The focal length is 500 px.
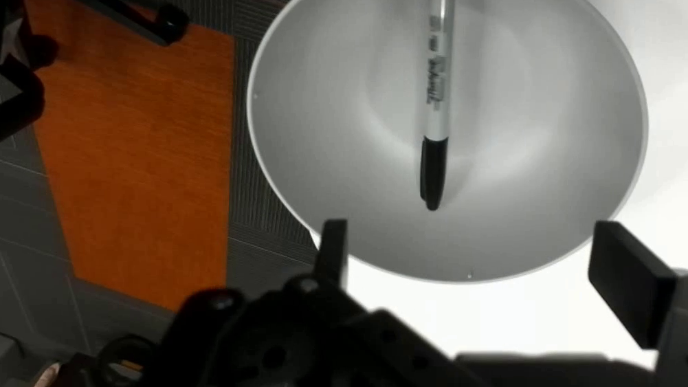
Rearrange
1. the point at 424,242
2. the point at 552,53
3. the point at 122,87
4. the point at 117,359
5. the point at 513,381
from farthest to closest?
the point at 117,359 → the point at 122,87 → the point at 424,242 → the point at 552,53 → the point at 513,381

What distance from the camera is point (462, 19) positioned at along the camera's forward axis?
9.69 inches

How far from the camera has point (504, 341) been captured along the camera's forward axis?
39.4cm

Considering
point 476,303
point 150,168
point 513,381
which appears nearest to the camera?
point 513,381

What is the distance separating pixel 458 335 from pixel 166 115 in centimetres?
104.5

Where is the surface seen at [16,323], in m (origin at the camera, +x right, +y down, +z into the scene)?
(-1.426, 0.568, 2.303)

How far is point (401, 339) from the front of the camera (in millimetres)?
92

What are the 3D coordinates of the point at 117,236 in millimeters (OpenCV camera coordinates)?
(-729, 139, 1675)

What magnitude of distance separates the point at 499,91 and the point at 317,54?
0.098 metres

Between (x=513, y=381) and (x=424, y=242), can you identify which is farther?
(x=424, y=242)

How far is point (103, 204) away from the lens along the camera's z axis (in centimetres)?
157.2

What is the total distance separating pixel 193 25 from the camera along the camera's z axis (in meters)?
1.066

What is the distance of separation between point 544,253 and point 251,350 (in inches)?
7.15

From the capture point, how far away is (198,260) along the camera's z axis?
1648 mm

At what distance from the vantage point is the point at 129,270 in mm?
1791

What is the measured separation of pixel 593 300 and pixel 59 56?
1.284m

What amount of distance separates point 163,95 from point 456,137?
1067 mm

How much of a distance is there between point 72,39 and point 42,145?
1.386 feet

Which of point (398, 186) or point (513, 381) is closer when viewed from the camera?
point (513, 381)

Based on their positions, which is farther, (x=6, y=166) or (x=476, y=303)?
(x=6, y=166)

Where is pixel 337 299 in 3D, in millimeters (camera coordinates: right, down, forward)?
(-1, 24, 113)

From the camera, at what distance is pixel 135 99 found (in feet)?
4.101

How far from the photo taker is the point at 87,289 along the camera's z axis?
196.0 centimetres
